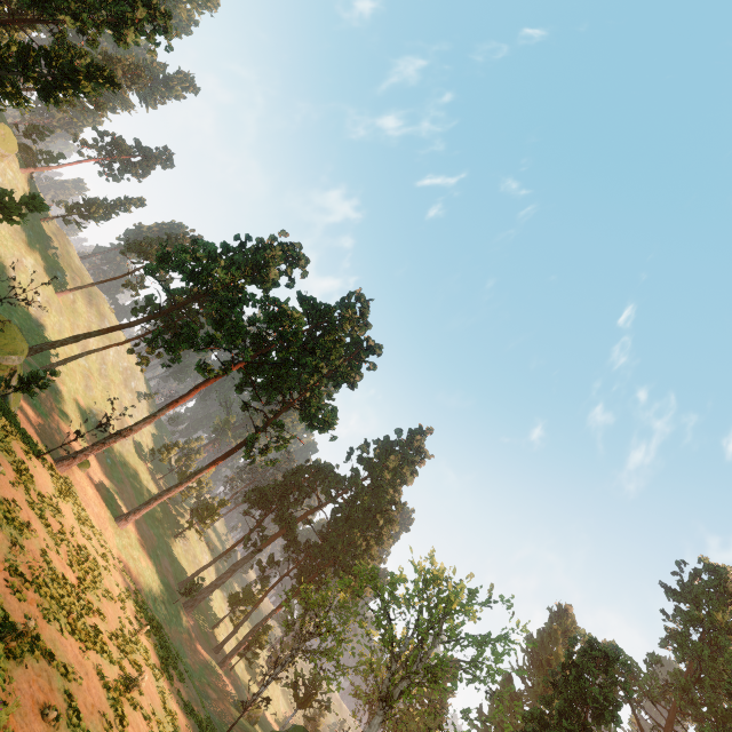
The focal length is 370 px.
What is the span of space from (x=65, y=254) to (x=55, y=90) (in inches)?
2007

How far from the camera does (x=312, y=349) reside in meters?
43.2

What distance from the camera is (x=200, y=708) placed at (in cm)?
2542

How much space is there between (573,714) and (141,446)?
68.4m

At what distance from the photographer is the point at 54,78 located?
27656 mm

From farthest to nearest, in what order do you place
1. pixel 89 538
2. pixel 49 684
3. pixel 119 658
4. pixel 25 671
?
pixel 89 538 → pixel 119 658 → pixel 49 684 → pixel 25 671

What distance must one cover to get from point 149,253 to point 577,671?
74.0 m

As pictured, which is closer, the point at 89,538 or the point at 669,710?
the point at 89,538

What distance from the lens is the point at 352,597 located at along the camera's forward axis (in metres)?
46.5

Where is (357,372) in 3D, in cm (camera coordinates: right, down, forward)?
(-119, 87, 5078)

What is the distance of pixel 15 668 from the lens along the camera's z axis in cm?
1007

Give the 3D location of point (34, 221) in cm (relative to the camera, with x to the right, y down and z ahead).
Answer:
(-5148, -2250, 5691)

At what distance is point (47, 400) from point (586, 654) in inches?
2228

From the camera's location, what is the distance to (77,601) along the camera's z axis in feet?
54.9

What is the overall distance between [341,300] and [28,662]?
134 ft

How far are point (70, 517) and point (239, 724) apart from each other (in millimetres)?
25443

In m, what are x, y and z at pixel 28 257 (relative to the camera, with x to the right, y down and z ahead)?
(-46.72, -14.94, 50.59)

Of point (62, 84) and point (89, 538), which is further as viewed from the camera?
point (62, 84)

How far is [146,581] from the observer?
34.8 m

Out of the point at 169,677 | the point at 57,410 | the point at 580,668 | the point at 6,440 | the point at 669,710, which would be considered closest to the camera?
the point at 6,440

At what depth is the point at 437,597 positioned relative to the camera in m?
35.8

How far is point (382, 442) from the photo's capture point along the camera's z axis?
63.6 metres

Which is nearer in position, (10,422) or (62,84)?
(10,422)
